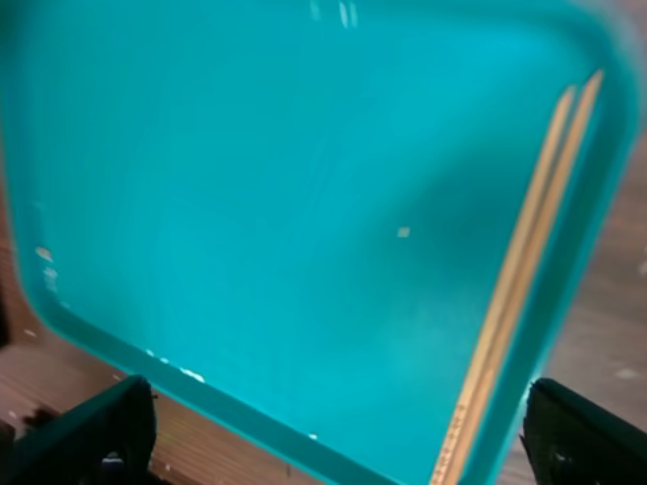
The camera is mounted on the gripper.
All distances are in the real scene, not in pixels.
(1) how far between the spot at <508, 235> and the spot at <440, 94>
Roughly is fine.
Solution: About 8 cm.
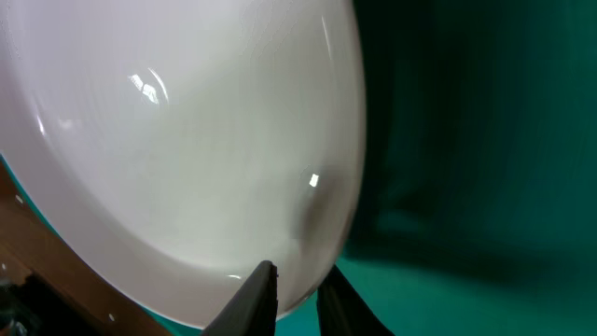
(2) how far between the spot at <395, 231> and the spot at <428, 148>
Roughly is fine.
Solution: About 3 cm.
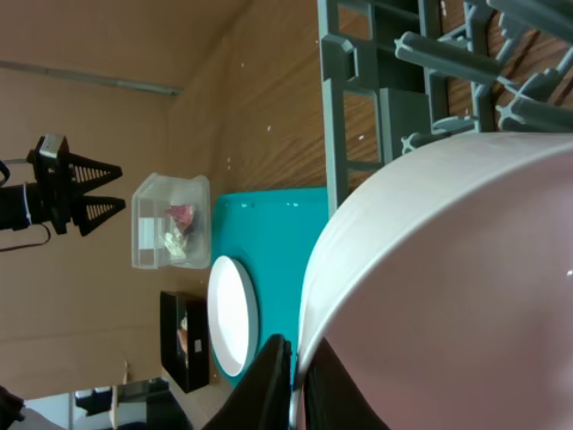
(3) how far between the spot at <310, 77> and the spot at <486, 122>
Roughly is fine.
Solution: About 26 cm.
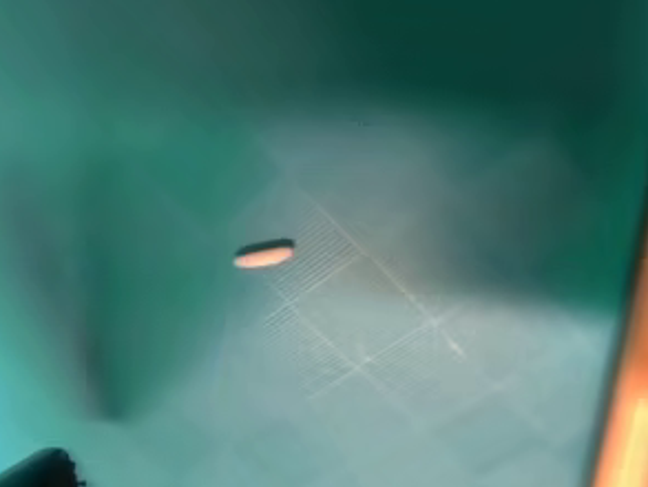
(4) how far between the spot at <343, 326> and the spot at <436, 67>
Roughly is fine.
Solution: About 4 cm.
